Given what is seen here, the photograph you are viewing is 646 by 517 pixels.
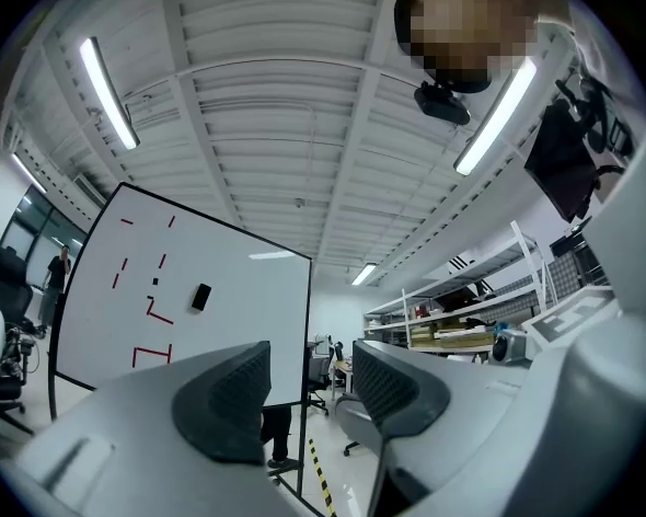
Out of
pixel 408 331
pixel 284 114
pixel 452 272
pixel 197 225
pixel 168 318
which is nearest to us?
pixel 168 318

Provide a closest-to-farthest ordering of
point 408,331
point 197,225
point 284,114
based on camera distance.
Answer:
point 197,225 → point 284,114 → point 408,331

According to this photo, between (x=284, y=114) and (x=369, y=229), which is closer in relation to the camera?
(x=284, y=114)

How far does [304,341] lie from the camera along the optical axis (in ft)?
2.920

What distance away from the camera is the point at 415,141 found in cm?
140.2

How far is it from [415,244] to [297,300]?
271.0 centimetres

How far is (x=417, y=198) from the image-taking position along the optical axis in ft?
6.966

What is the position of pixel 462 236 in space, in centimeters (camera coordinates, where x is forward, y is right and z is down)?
(226.1, 227.5, -37.5)

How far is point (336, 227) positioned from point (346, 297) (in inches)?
89.54

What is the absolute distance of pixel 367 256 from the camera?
379.3 centimetres

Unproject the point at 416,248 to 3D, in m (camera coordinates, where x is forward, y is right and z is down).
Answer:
(3.338, 2.024, -0.231)

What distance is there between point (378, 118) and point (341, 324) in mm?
4098

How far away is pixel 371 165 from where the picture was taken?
1.730 m

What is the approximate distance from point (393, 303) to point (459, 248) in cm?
156.7

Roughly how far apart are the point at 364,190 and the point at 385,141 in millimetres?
692

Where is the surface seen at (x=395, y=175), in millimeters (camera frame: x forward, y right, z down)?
(1823, 891, -1006)

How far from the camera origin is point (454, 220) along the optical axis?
7.823ft

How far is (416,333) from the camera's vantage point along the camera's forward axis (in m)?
2.248

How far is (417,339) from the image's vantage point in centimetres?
220.1

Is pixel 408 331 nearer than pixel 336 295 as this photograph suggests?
Yes

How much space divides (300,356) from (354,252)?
2938mm

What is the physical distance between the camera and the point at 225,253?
2.434ft
